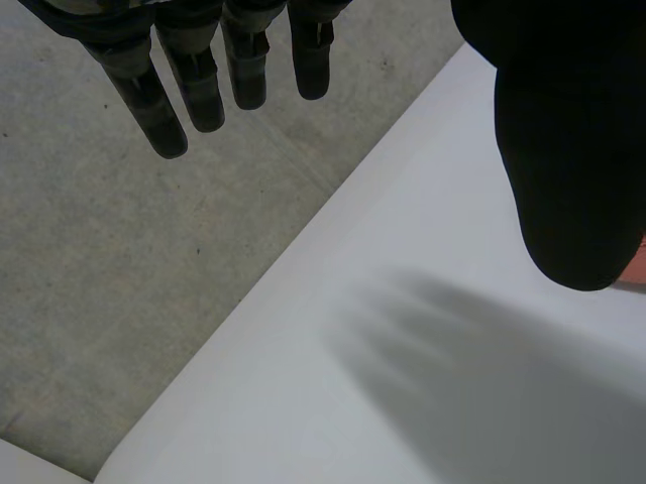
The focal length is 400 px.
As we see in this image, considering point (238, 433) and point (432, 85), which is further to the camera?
point (432, 85)

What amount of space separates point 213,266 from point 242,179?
138 mm

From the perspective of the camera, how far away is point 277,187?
614 millimetres

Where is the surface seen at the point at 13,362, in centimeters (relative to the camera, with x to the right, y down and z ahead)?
(-42.0, 15.9, 53.2)

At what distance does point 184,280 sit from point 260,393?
0.28 metres

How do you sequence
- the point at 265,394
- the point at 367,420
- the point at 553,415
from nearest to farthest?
1. the point at 553,415
2. the point at 367,420
3. the point at 265,394

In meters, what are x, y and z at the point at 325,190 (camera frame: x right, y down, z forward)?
(0.002, -0.089, 0.639)

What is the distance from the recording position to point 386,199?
0.46 meters

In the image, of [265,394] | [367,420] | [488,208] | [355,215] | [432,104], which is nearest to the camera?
[367,420]

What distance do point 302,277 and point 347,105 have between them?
1.007ft

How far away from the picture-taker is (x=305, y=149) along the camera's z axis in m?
0.62

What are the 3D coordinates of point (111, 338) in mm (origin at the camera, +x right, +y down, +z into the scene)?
(-306, 134, 567)

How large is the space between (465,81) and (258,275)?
41.1 centimetres

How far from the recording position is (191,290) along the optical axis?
0.59m

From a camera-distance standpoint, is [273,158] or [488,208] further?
[273,158]

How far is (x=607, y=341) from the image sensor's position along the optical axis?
180mm

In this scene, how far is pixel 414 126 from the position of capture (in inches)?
22.42

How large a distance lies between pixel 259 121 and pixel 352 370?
426 mm

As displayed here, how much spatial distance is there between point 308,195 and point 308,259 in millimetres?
151

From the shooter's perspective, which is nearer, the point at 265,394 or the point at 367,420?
the point at 367,420

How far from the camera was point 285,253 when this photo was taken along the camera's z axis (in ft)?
2.02

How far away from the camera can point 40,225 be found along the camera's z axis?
520mm

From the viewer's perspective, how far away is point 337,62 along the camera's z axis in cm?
61.6
